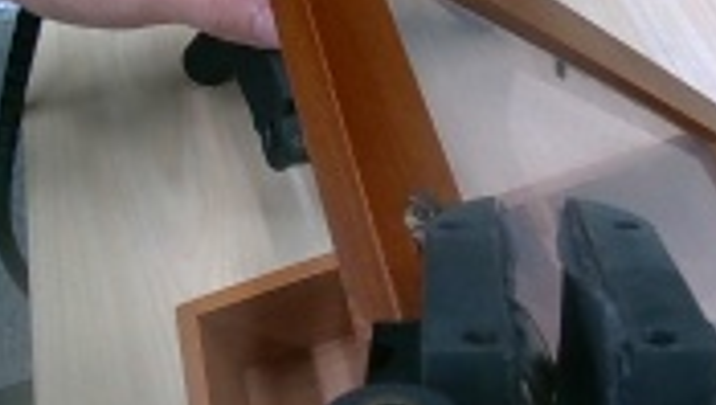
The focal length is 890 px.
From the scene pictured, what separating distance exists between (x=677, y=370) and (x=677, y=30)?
356 millimetres

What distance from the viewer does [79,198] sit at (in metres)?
0.425

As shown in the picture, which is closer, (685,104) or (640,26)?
(685,104)

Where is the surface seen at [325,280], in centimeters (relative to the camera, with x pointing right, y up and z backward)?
(-1.0, -2.7, -30.7)

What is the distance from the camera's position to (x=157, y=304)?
38.2cm

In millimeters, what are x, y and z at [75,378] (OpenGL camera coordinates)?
(-113, -71, -371)

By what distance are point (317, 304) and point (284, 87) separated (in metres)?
0.086

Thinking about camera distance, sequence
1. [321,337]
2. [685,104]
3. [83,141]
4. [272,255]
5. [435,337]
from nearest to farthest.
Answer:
[435,337] < [685,104] < [321,337] < [272,255] < [83,141]

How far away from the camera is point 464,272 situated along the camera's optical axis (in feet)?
0.299

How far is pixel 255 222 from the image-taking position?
39.4 centimetres

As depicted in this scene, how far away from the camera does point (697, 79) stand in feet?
1.240

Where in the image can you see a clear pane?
(611, 169)

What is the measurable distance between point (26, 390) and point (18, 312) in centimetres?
75.7

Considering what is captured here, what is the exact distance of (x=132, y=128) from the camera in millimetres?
443

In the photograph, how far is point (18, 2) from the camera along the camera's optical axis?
1.150ft

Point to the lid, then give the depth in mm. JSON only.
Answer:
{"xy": [345, 55], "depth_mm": 179}

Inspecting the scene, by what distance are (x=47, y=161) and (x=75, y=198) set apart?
0.031 meters

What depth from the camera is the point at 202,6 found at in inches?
12.99

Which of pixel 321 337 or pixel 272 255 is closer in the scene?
pixel 321 337
